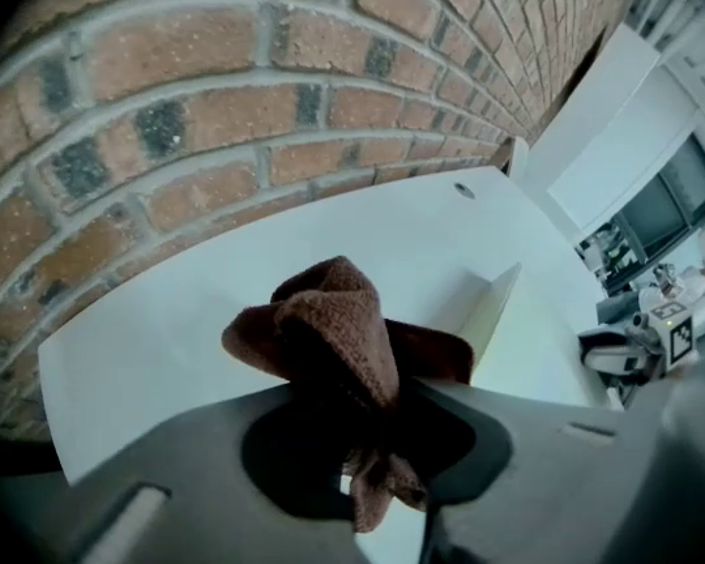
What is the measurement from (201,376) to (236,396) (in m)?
0.03

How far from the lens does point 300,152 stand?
0.597ft

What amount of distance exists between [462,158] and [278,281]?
1.964 feet

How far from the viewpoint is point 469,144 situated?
16.09 inches

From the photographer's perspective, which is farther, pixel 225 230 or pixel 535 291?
pixel 535 291

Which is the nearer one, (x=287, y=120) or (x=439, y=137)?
(x=287, y=120)

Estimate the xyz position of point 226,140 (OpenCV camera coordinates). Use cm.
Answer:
(-10.5, -11.3, 12.5)

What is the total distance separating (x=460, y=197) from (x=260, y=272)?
0.40 metres

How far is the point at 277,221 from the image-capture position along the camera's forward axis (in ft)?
0.71

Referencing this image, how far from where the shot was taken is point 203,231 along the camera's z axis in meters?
0.18

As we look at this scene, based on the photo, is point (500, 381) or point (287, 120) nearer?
point (287, 120)

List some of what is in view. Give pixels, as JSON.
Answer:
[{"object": "bunched brown cloth", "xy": [333, 338]}]

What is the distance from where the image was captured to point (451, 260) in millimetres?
254

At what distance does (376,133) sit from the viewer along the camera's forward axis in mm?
221

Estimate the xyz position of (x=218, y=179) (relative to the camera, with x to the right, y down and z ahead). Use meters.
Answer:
(-0.122, -0.090, 0.148)

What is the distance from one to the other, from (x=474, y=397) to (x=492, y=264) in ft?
0.96

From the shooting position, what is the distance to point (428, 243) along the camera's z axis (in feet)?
0.85

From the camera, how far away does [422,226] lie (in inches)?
10.81
